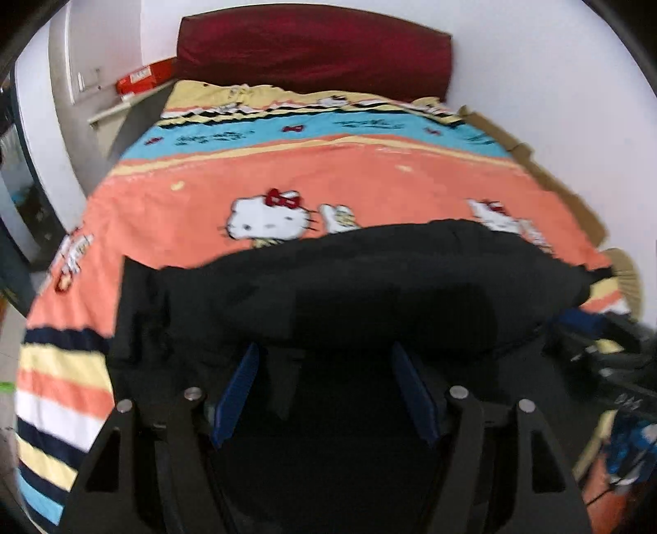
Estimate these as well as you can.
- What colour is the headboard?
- Dark red.
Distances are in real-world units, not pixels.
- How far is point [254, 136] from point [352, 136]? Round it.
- 12 inches
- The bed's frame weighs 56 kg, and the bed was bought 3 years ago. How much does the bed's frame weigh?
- The bed's frame weighs 56 kg.
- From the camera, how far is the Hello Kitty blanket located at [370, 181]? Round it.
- 21 inches
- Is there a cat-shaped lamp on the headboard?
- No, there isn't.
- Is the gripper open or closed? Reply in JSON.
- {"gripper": "open"}
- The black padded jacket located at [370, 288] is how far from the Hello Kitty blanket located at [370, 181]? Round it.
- 19 inches
